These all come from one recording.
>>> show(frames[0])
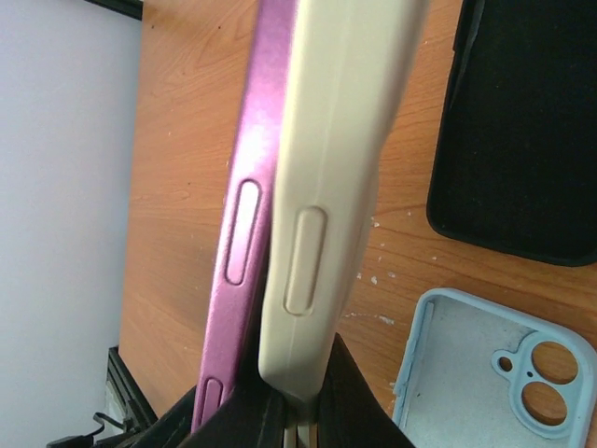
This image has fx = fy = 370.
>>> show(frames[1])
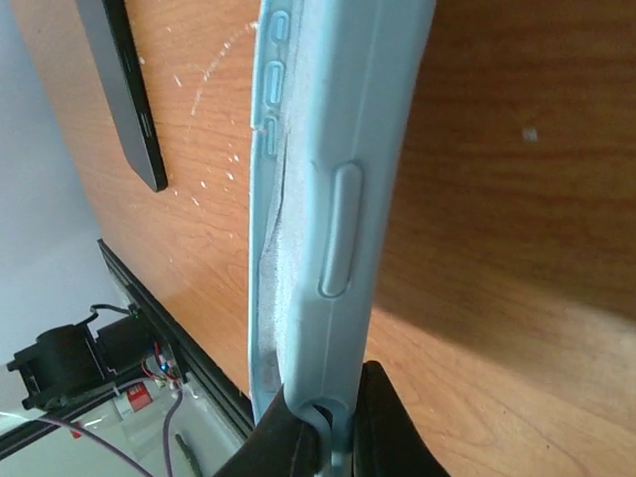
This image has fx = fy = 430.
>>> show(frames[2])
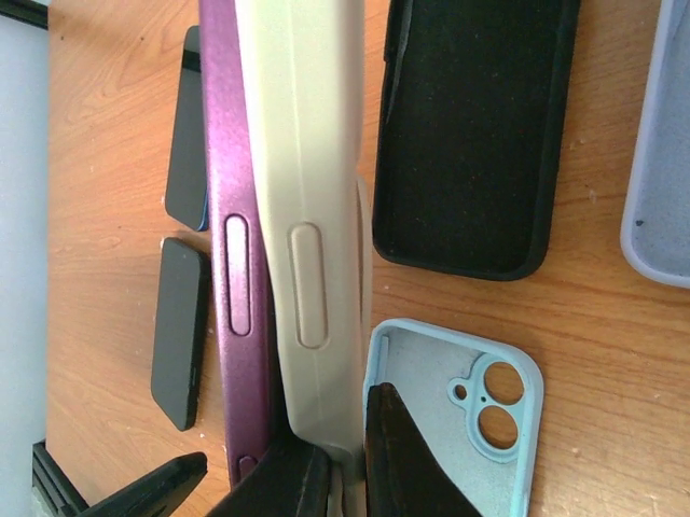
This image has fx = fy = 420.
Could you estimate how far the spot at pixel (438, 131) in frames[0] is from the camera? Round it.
about 7 in
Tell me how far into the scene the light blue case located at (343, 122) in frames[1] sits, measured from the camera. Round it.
about 2 in
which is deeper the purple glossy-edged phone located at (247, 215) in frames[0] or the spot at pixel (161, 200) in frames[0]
the spot at pixel (161, 200) in frames[0]
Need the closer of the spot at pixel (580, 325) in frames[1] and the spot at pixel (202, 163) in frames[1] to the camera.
the spot at pixel (580, 325) in frames[1]
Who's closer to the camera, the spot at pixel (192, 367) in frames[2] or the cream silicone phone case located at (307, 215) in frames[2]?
the cream silicone phone case located at (307, 215) in frames[2]
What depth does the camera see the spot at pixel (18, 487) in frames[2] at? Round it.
about 28 in
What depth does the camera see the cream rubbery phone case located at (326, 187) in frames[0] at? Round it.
about 2 in
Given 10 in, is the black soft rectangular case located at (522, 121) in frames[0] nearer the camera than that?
yes
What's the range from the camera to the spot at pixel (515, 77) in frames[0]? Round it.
about 6 in
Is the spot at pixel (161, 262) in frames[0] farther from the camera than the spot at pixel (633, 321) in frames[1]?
yes
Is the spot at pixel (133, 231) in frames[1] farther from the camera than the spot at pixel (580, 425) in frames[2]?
yes
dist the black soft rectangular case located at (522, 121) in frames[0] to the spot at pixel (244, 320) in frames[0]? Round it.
about 6 in
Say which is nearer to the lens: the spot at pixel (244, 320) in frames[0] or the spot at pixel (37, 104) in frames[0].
the spot at pixel (244, 320) in frames[0]
